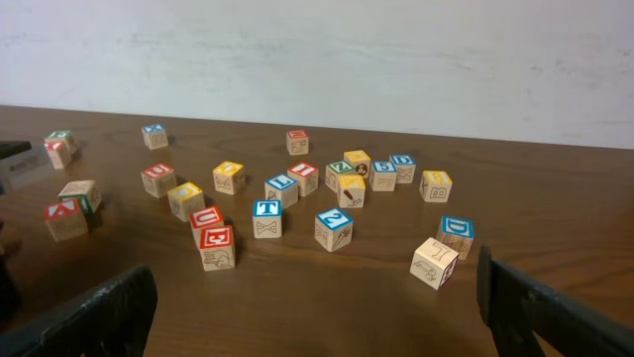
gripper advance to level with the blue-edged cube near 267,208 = 231 millimetres
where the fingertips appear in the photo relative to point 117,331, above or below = above
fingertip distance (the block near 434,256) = 236 millimetres
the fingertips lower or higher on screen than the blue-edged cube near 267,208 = lower
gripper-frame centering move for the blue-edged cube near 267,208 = left: 51 millimetres, down: 104 millimetres
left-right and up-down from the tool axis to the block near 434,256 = right: 111 millimetres, down: 120 millimetres
